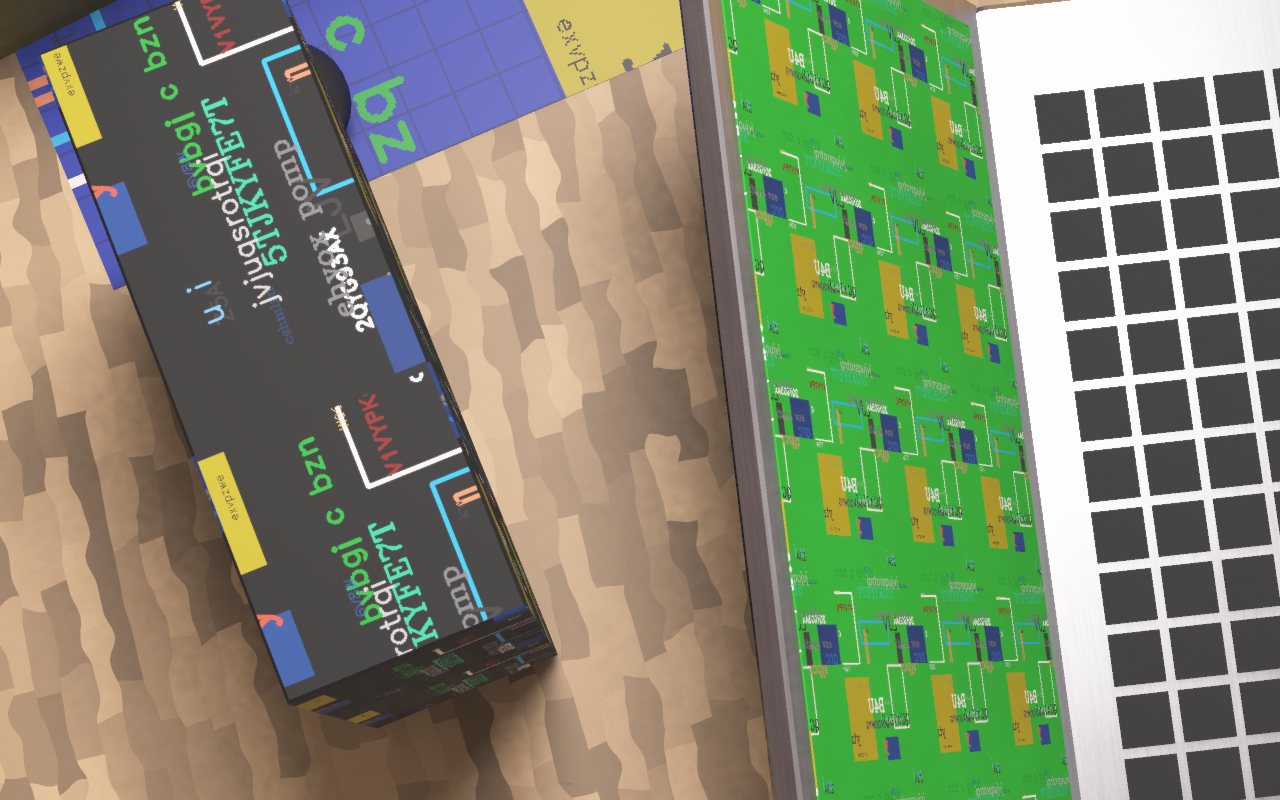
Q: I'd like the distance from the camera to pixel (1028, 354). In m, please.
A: 0.850 m.
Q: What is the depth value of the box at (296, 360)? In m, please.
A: 0.648 m.
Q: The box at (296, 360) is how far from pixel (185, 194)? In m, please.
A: 0.049 m.
